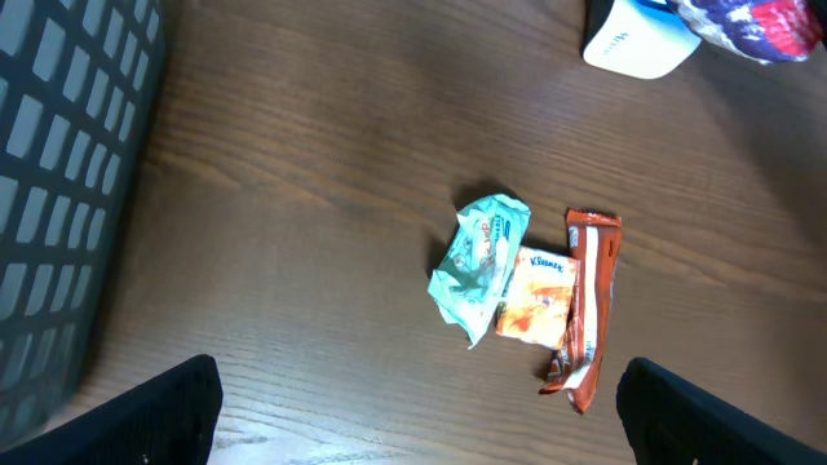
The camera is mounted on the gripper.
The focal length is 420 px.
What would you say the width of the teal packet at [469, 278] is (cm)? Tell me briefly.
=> roughly 4.9 cm
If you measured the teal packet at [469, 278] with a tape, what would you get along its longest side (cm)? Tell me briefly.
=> Maybe 10.7 cm.
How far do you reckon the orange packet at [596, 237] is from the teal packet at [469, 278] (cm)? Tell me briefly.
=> Looks like 12.3 cm.
